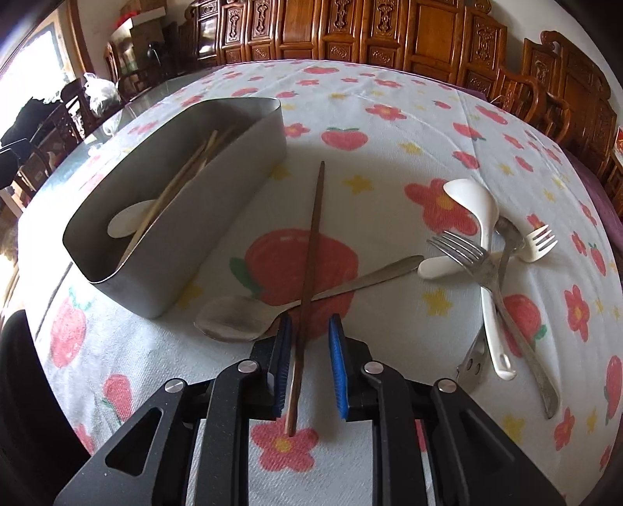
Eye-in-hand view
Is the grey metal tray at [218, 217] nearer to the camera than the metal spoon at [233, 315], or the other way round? the metal spoon
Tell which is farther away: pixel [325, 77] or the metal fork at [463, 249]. pixel [325, 77]
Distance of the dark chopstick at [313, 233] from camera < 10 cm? no
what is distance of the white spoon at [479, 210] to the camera about 14.1 cm
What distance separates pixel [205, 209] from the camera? about 13.9 cm
